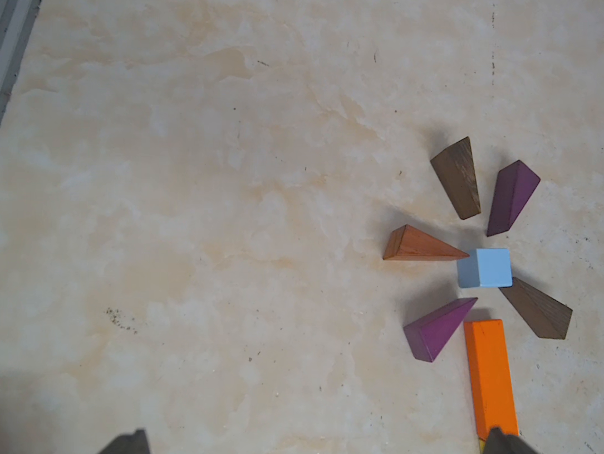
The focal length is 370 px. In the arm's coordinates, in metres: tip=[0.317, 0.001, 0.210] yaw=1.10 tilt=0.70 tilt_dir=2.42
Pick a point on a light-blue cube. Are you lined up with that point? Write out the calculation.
Light-blue cube: pixel (484, 271)
Where the gripper would land, going straight down: (253, 361)
Error right in the image ~ 0.180 m
Error up in the image ~ 0.065 m
Image right, in the arm's axes = (cos(yaw), sin(yaw)) = (cos(1.10), sin(1.10)) = (0.454, 0.891)
Image up, in the arm's axes = (-sin(yaw), cos(yaw)) = (-0.891, 0.454)
Move = error right * image right + error up * image up = 0.180 * (0.454, 0.891) + 0.065 * (-0.891, 0.454) = (0.024, 0.190) m
Target = tip + move = (0.317, 0.001) + (0.024, 0.190) = (0.341, 0.191) m
Distance to move = sqrt(0.024**2 + 0.190**2) = 0.192 m
Lined up (within 0.02 m)? 0.192 >= 0.02, so no
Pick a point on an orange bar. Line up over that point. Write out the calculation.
Orange bar: pixel (487, 352)
Where the gripper would land, going straight down: (253, 361)
Error right in the image ~ 0.190 m
Error up in the image ~ 0.004 m
Image right, in the arm's axes = (cos(yaw), sin(yaw)) = (cos(1.10), sin(1.10)) = (0.454, 0.891)
Image up, in the arm's axes = (-sin(yaw), cos(yaw)) = (-0.891, 0.454)
Move = error right * image right + error up * image up = 0.190 * (0.454, 0.891) + 0.004 * (-0.891, 0.454) = (0.083, 0.171) m
Target = tip + move = (0.317, 0.001) + (0.083, 0.171) = (0.400, 0.172) m
Distance to move = sqrt(0.083**2 + 0.171**2) = 0.190 m
Lined up to begin with (within 0.02 m)? 0.190 >= 0.02, so no
